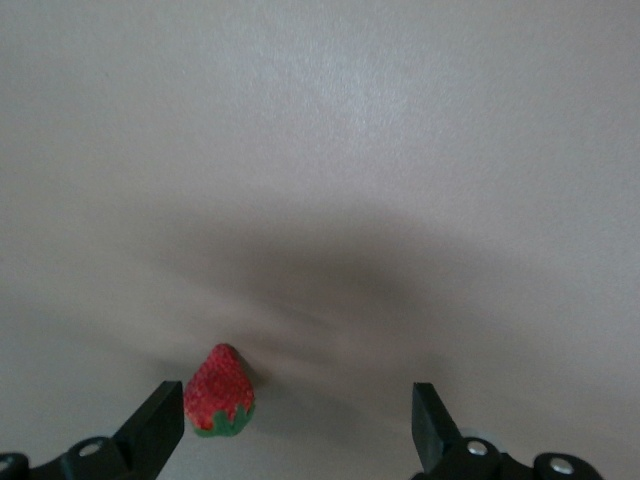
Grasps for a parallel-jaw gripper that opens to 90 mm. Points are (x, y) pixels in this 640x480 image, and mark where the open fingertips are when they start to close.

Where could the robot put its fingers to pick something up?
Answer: [[183, 406], [265, 366]]

